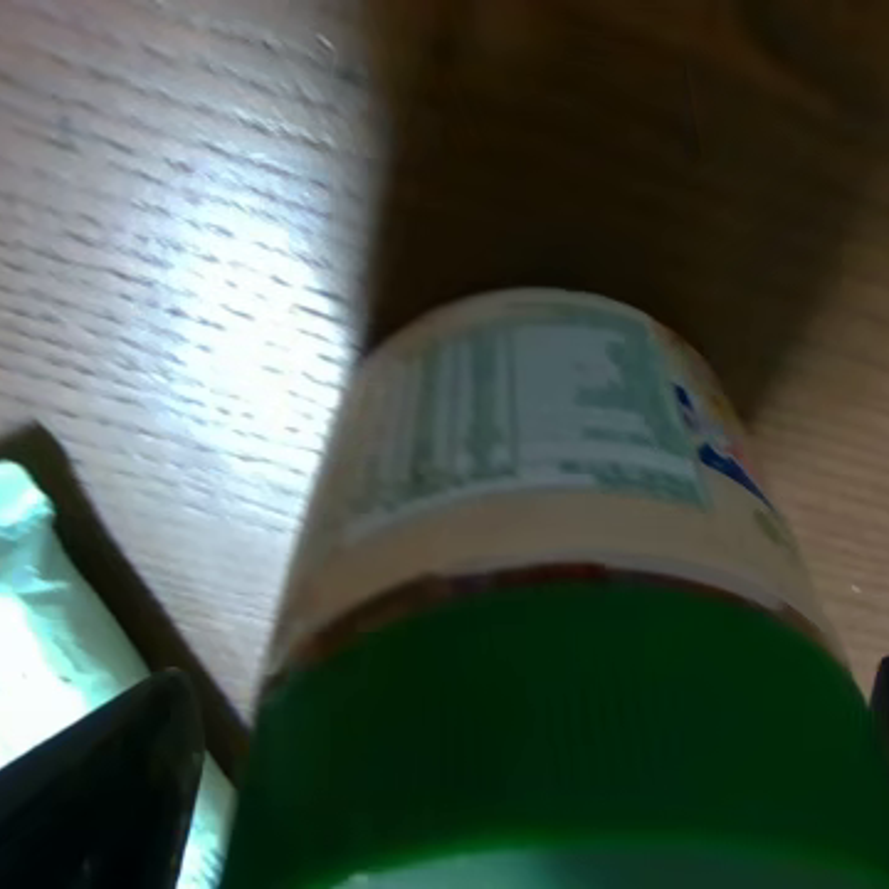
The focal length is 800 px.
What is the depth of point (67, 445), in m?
0.134
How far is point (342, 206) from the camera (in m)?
0.112
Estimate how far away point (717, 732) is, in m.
0.060
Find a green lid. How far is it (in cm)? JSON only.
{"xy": [571, 732], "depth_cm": 5.8}
